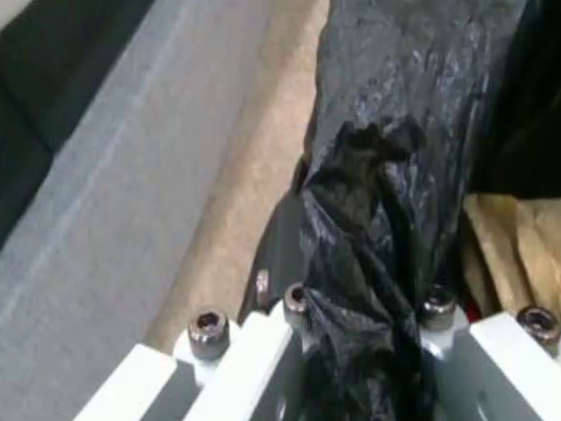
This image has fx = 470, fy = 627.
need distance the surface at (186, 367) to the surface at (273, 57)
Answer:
608 millimeters.
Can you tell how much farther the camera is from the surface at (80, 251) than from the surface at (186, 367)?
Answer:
312 millimeters.
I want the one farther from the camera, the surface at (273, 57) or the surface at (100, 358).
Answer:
The surface at (273, 57).
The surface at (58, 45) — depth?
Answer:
361 millimeters.
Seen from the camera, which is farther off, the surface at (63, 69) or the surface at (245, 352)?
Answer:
The surface at (63, 69).
